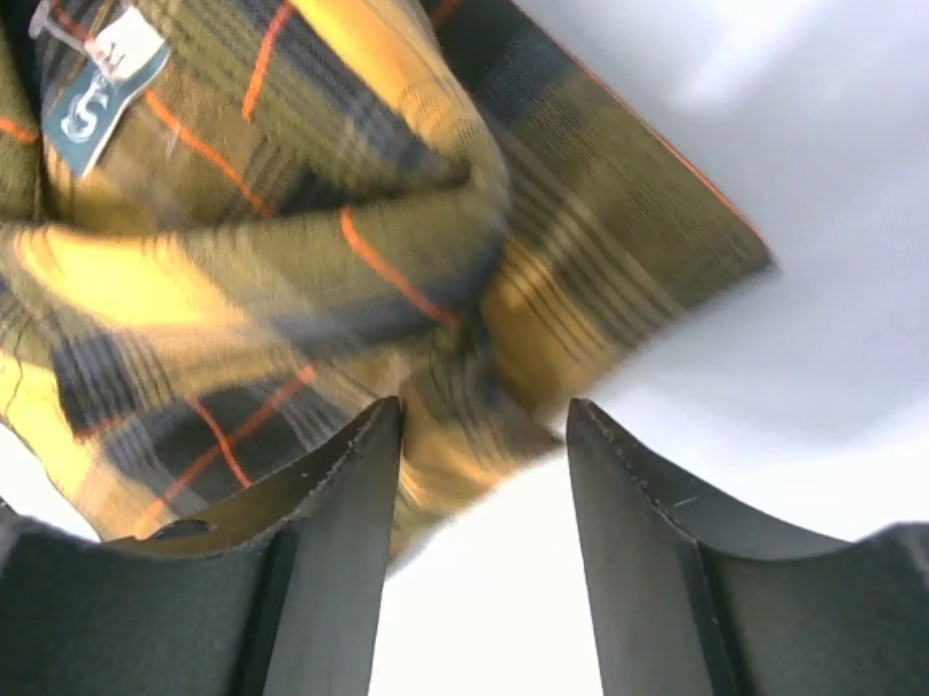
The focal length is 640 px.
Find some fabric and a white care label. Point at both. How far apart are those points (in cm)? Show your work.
Fabric: pixel (368, 192), depth ≈ 14.4 cm
White care label: pixel (123, 47), depth ≈ 15.5 cm
Difference across the image ≈ 7.3 cm
Depth difference = 15.5 - 14.4 = 1.1 cm
Distance = √(difference across the image² + depth difference²) = √(7.3² + 1.1²) = 7.4 cm
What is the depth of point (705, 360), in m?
0.167
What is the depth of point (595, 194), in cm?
14.2
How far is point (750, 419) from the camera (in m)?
0.170
